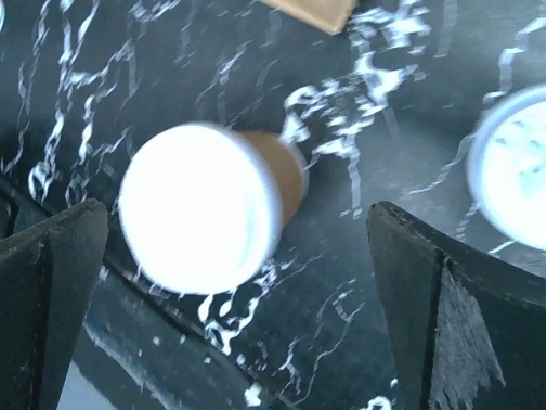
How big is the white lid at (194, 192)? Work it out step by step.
Real span ≈ 8.6 cm
Edges: (173, 128), (227, 289)
Apparent span = √((227 − 173)² + (289 − 128)²) = 170 px
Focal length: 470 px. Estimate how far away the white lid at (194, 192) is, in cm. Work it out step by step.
Depth = focal length × real span / apparent span = 470 × 8.6 / 170 = 23.8 cm
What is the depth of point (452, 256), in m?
0.095
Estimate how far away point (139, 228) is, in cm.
24.9
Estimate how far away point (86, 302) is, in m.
0.135
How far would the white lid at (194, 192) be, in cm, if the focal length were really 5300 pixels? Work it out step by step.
Depth = focal length × real span / apparent span = 5300 × 8.6 / 170 = 268.1 cm
